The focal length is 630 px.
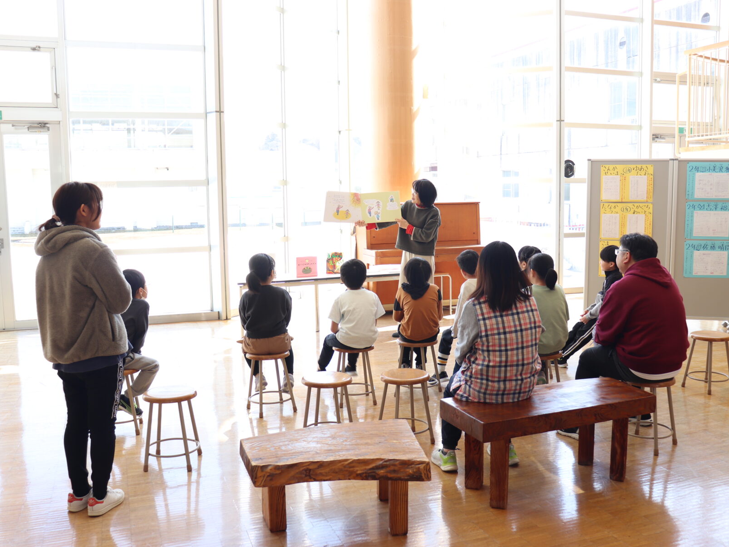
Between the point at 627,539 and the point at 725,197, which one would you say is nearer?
the point at 627,539

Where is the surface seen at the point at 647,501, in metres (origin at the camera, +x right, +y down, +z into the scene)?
(1.32, 1.06, 2.92)

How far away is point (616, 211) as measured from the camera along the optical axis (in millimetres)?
6167

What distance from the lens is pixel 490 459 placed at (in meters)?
3.25

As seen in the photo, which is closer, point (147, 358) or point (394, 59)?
point (147, 358)

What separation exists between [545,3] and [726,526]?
724 centimetres

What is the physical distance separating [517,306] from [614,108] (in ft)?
21.8

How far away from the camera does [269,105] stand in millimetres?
7711

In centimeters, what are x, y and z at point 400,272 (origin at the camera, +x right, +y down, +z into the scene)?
(35, -1, 598)

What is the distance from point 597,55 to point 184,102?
209 inches

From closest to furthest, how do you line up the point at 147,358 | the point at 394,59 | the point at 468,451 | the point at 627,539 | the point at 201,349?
the point at 627,539
the point at 468,451
the point at 147,358
the point at 201,349
the point at 394,59

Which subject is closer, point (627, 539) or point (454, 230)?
point (627, 539)

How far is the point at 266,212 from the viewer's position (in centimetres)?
785

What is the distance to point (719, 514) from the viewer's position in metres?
2.77

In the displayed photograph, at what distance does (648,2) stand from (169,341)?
24.0 ft

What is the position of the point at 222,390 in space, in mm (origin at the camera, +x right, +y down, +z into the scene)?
(-1056, 871, 4707)

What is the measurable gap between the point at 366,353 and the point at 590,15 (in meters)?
6.14

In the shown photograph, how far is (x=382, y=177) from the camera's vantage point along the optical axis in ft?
24.2

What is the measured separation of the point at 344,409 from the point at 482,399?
5.06 feet

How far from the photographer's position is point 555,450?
3.54 m

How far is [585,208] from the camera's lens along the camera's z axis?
20.3 ft

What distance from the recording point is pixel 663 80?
8.41 metres

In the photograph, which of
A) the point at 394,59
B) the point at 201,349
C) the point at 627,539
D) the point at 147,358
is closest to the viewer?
the point at 627,539
